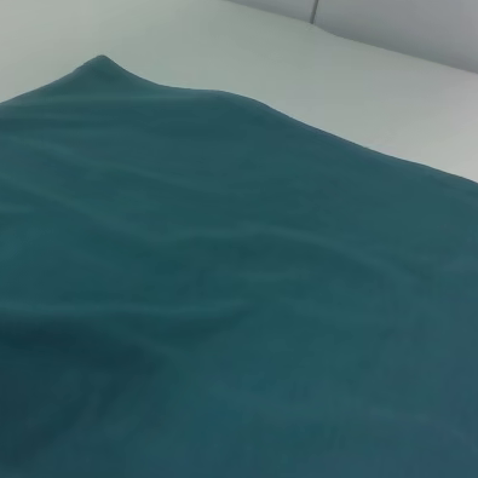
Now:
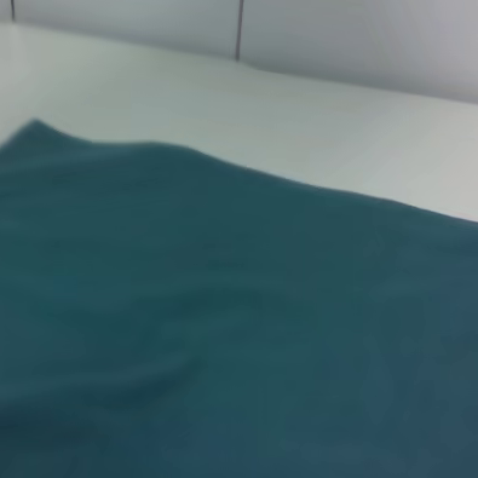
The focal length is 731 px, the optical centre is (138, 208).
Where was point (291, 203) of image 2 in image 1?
[358, 168]
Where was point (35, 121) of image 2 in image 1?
[102, 59]
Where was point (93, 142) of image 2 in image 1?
[159, 85]
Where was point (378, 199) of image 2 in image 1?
[451, 175]
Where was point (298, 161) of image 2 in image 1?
[369, 129]
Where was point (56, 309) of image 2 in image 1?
[110, 237]
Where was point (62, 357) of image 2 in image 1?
[113, 283]
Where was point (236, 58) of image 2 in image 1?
[311, 22]
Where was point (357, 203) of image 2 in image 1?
[428, 177]
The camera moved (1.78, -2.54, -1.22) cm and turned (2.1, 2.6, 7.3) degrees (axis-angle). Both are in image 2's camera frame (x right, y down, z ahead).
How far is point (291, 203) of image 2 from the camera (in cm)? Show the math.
Match in image 1: (358, 168)
Lens distortion: small
Without the rotation = (358, 168) rotated by (-2.1, -2.6, -7.3) degrees = (317, 170)
Disparity in y = 170 - 203 = -33 px
Pixels from centre = 170 - 208 = -38 px
Depth = (focal length * move down - pixels from centre * move ahead) / disparity = (731 * (-2.54) - (-38) * (-1.22)) / (-33) = (-1856.74 - 46.36) / (-33) = -1903.1 / (-33) = 57.7 cm
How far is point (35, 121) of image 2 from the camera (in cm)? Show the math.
Match in image 1: (102, 59)
Lens distortion: small
Without the rotation = (102, 59) rotated by (-2.1, -2.6, -7.3) degrees = (52, 94)
Disparity in y = 94 - 121 = -27 px
Pixels from centre = 94 - 208 = -114 px
Depth = (focal length * move down - pixels from centre * move ahead) / disparity = (731 * (-2.54) - (-114) * (-1.22)) / (-27) = (-1856.74 - 139.08) / (-27) = -1995.82 / (-27) = 73.9 cm
